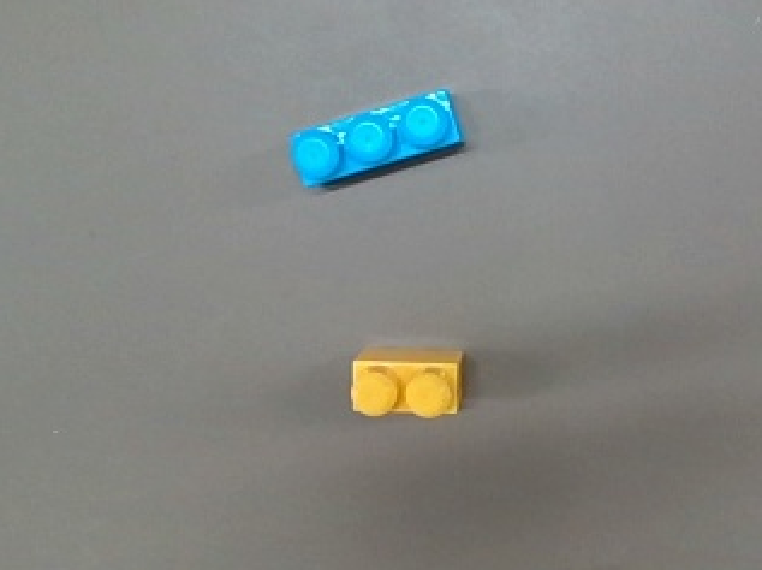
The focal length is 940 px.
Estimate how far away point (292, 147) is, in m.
0.52
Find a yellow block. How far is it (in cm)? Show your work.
Pixel: (414, 383)
Endpoints: (354, 383), (460, 383)
Apparent size = 460 - 354 = 106 px
Physical size ≈ 6.1 cm
Distance from the camera = focal length × physical size / apparent size = 940 × 6.1 / 106 = 54.1 cm
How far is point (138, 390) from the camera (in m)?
0.59
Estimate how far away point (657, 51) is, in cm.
55.5
